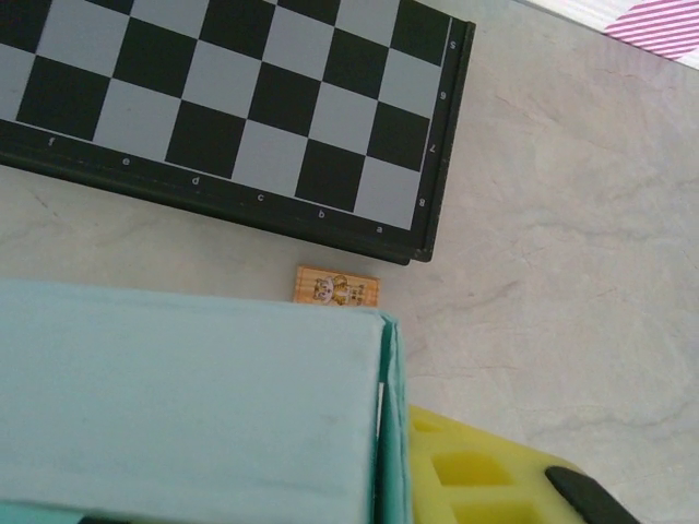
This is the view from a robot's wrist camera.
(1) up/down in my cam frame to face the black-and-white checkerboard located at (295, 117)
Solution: up
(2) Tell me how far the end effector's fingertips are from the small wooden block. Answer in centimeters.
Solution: 20.7
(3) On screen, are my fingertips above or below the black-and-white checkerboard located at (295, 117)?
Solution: below
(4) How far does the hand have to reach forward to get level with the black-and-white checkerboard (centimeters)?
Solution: 21.9
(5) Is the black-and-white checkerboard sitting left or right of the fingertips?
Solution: left
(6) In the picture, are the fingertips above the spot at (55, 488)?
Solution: yes
